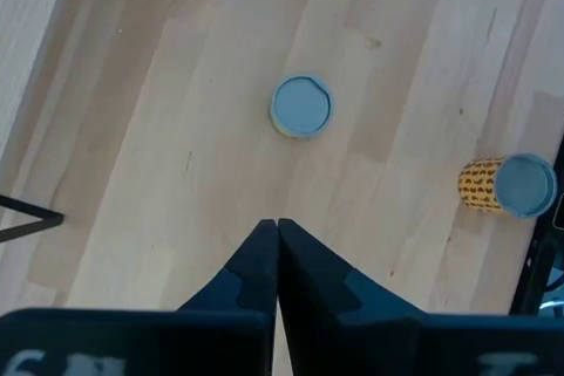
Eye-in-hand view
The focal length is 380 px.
(1) Could a parallel gripper set to 35 millimeters close around the silver-topped can @ (301, 107)? (Y/N)
Solution: N
(2) Tell me the distance between the silver-topped can @ (301, 107) and the yellow-labelled can @ (508, 184).
Solution: approx. 220 millimeters
